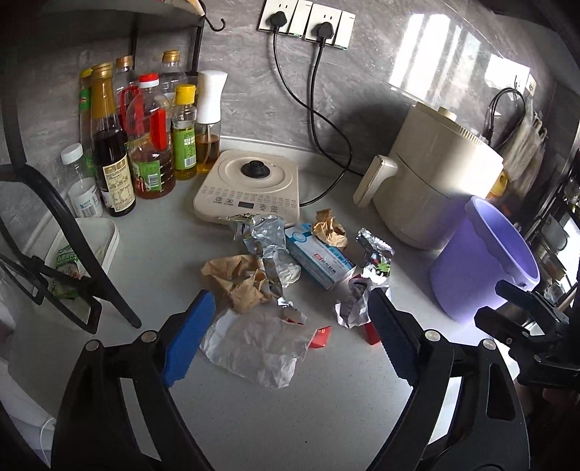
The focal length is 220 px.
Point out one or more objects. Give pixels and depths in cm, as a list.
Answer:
- black knob (255,170): 40.3 cm
- worktop (254,416): 16.5 cm

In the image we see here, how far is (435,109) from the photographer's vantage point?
0.41m

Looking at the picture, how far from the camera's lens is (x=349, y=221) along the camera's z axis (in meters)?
0.42

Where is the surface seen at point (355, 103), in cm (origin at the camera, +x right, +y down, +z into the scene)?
(14.4, -28.2, 41.4)

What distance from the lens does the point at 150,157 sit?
293 mm

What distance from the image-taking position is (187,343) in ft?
0.25

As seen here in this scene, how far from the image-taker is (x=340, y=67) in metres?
0.36

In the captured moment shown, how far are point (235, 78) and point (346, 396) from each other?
555 millimetres

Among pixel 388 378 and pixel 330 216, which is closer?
pixel 388 378

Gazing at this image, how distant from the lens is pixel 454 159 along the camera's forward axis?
0.27 metres

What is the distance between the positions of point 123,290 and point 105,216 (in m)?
0.16

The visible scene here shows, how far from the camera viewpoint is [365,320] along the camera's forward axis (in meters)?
0.23

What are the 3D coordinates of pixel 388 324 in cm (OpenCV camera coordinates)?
(4.2, 4.0, 8.4)

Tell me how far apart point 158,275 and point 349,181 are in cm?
46.0

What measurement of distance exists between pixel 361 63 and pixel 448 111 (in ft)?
0.66

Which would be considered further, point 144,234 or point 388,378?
point 144,234

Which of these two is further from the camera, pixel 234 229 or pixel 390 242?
pixel 390 242

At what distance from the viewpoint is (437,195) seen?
0.31 m
